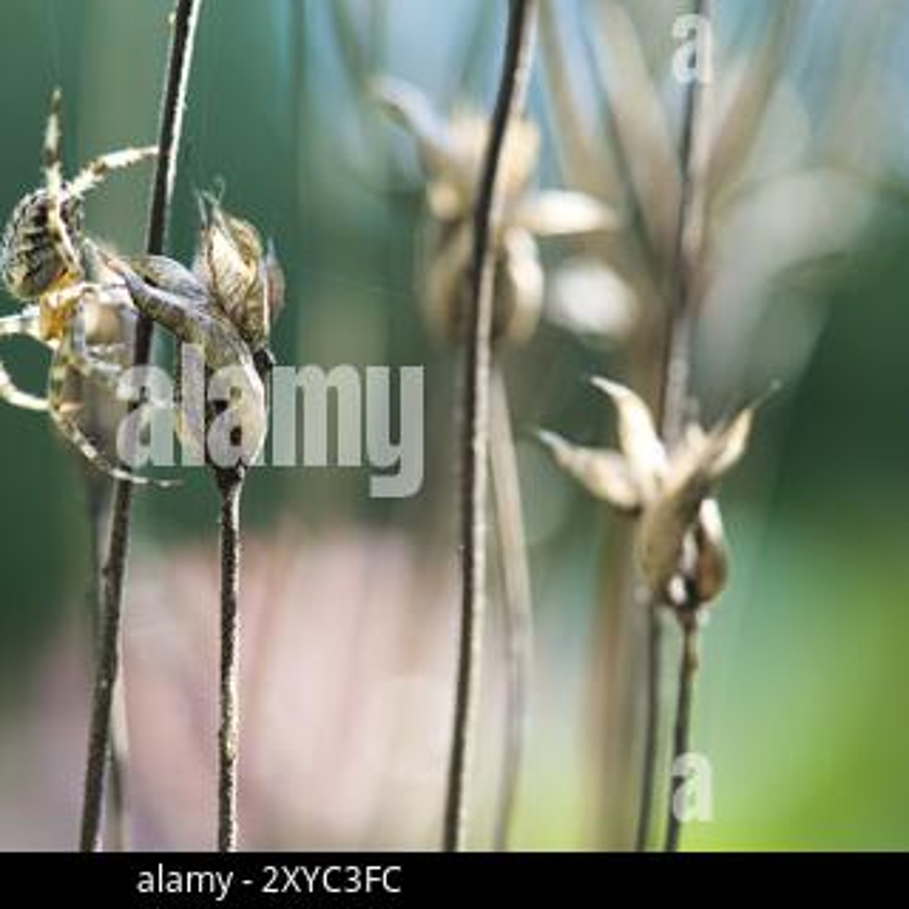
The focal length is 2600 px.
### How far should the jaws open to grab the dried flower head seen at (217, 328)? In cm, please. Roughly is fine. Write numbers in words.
one centimetre

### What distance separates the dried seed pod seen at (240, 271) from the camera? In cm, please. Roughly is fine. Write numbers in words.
eighteen centimetres

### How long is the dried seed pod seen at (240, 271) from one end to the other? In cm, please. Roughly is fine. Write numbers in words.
one centimetre

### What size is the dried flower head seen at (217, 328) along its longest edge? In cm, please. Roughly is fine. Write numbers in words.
two centimetres

